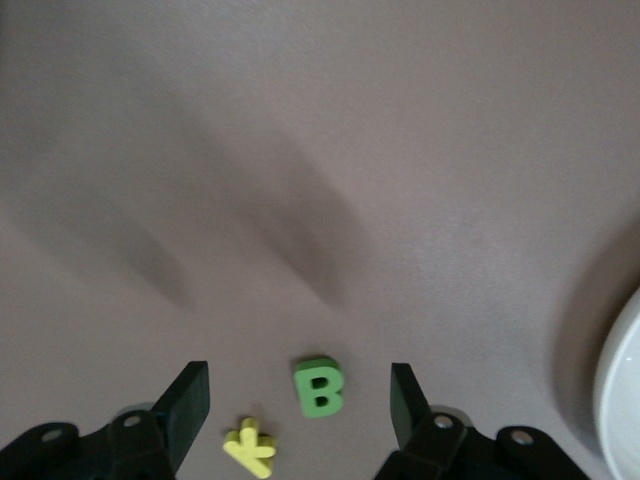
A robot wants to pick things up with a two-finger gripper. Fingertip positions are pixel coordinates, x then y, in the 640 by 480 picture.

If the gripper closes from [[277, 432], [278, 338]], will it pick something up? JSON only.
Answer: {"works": false, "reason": "misses"}

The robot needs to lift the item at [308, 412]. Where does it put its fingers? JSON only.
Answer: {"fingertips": [[319, 431], [320, 338]]}

